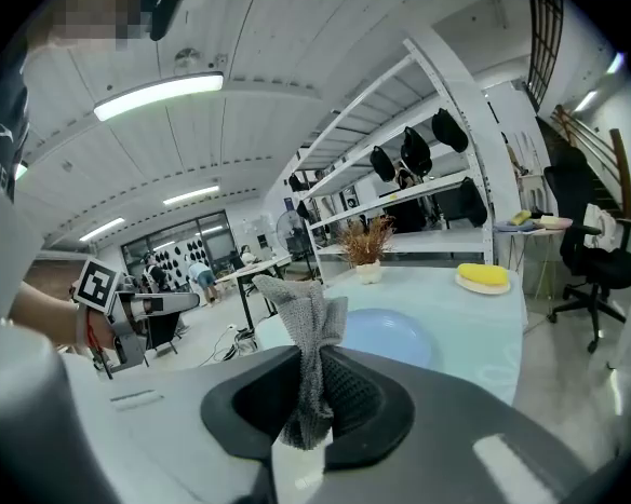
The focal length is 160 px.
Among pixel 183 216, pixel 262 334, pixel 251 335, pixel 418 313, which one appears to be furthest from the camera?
pixel 183 216

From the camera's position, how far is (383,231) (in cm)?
55.2

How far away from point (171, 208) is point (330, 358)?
5502 mm

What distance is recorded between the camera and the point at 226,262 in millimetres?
4497

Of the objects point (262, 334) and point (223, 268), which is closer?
point (262, 334)

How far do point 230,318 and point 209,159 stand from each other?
2.972 metres

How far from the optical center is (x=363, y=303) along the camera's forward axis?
48.0 centimetres

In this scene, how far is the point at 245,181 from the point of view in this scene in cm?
407.5

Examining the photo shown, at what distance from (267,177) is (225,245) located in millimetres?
2350

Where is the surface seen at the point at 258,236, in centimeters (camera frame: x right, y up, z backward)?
(-167.2, 45.8, -464.6)

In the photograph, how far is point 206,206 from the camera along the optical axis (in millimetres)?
4242

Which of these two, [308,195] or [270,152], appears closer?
[308,195]

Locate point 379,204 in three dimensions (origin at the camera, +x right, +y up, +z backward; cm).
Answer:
(51.6, 38.6, -124.8)

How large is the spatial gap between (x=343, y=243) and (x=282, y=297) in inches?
21.79

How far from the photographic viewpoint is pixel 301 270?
3.779 metres

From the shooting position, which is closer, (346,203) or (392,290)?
(392,290)

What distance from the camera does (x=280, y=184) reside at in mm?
5185

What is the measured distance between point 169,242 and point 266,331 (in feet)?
17.507

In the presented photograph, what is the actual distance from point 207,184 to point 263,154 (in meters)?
1.478

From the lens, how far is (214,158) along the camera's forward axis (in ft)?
8.496

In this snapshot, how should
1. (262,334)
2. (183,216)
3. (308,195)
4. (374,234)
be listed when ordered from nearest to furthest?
(262,334) → (374,234) → (308,195) → (183,216)

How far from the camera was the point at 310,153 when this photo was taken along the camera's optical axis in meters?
1.814

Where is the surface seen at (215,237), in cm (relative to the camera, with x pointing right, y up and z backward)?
(-298.6, 45.3, -440.9)
